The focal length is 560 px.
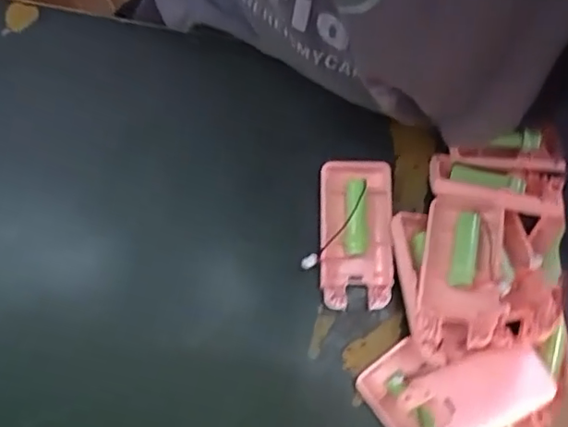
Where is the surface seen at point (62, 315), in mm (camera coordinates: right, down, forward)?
(-144, 68, 389)

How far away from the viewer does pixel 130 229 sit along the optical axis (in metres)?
0.41

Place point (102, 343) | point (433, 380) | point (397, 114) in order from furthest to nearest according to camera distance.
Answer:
point (102, 343) → point (397, 114) → point (433, 380)

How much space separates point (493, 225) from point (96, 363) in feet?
0.88

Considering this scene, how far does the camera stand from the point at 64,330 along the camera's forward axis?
15.14 inches

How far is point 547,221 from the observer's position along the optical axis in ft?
1.19

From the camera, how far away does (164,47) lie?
427 mm

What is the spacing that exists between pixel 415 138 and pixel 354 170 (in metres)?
0.05

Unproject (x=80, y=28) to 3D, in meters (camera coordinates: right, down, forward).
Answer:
(-0.138, -0.127, 0.416)

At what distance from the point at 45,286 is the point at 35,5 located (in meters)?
0.19

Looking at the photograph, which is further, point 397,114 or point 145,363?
point 145,363

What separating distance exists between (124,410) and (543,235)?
29.7cm

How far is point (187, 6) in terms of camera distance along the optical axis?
43.3cm

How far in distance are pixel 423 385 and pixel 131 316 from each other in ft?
0.67

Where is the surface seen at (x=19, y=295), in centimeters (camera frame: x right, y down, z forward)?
(-17.3, 5.5, 39.6)

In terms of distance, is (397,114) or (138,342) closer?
(397,114)

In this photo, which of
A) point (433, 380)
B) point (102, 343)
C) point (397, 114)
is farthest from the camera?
point (102, 343)

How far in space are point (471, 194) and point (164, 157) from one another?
0.22 meters

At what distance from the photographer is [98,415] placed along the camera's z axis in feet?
1.20

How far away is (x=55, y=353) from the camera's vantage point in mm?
377

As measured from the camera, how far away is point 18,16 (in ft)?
1.36

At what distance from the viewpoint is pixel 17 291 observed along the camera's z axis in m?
0.40
